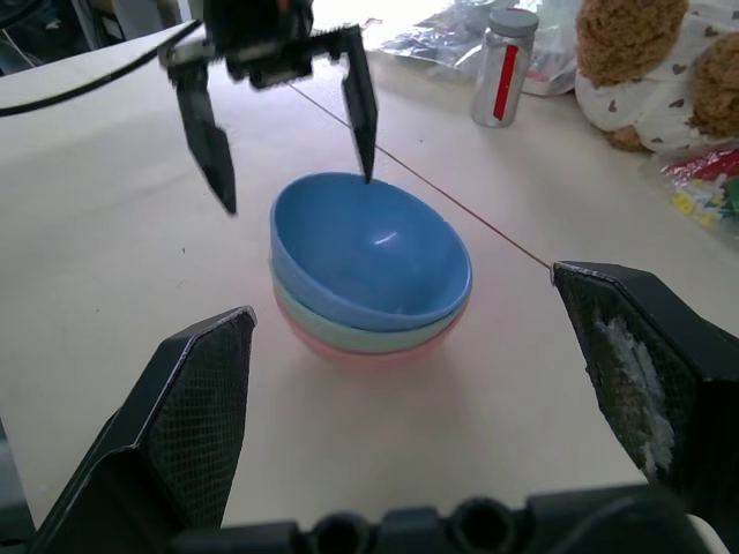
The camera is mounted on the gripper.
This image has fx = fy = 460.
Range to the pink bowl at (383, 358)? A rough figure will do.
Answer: about 10 inches
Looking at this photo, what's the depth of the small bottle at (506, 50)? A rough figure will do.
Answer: about 18 inches
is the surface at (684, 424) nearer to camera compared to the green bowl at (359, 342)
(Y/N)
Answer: Y
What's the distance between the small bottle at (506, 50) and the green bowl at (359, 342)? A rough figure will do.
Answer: about 14 inches
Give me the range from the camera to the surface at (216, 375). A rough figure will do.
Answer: about 3 inches
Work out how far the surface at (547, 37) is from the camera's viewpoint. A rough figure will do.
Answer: about 21 inches
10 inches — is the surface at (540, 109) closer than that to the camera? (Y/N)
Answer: N
